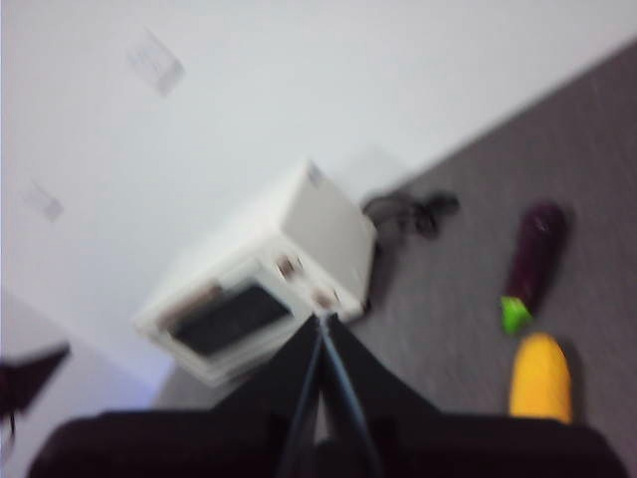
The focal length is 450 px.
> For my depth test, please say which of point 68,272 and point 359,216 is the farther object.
The farther one is point 68,272.
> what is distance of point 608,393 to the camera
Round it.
Point 608,393 sits about 35 centimeters away.
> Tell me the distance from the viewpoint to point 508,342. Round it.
Roughly 45 centimeters.
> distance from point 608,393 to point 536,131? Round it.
Somewhere around 45 centimeters.
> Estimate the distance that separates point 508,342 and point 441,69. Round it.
Roughly 50 centimeters in a straight line.
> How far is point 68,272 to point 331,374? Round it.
approx 135 centimeters
